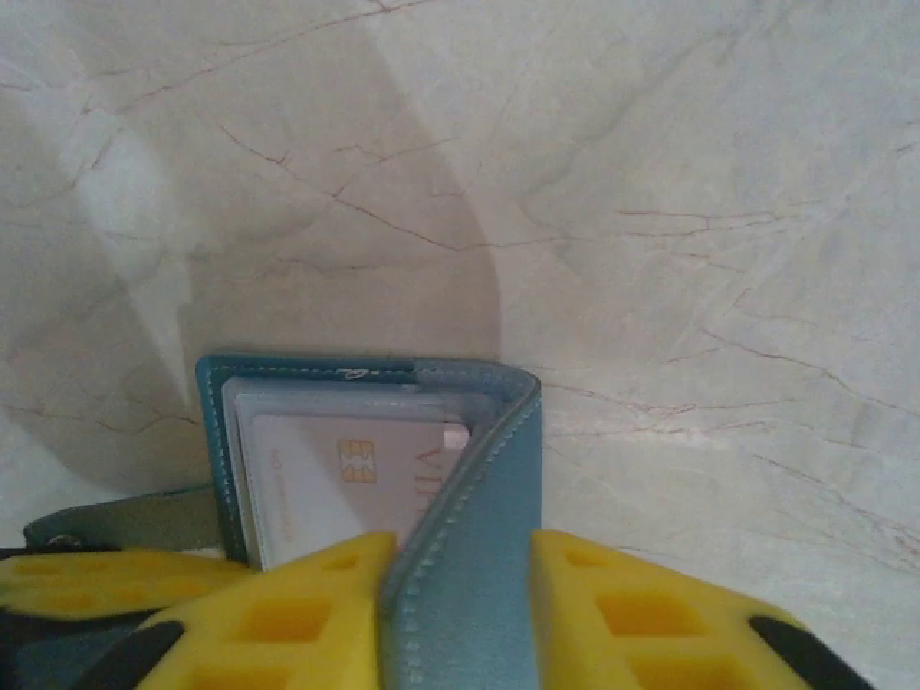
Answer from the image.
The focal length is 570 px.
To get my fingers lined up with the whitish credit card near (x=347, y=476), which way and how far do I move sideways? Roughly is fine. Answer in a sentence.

For the fingers to line up with the whitish credit card near (x=347, y=476), the hand should shift 1 inch left.

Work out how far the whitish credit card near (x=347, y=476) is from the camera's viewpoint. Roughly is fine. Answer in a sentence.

In camera coordinates, the whitish credit card near (x=347, y=476) has a depth of 5 inches.

